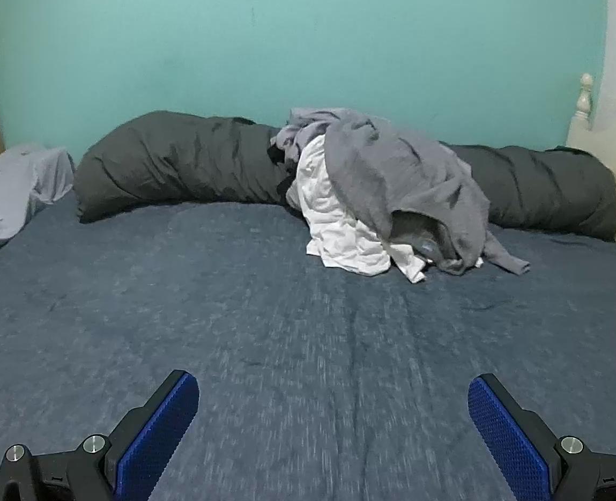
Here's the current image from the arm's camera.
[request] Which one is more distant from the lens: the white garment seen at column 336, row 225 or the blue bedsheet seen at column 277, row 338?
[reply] The white garment.
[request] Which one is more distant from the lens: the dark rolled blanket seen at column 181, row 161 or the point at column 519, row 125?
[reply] The point at column 519, row 125.
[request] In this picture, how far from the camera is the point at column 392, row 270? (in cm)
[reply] About 65 centimeters.
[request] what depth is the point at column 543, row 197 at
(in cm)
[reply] About 76 centimeters.
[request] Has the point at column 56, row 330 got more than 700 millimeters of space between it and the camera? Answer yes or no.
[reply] No.
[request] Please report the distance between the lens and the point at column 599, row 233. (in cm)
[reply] About 74 centimeters.
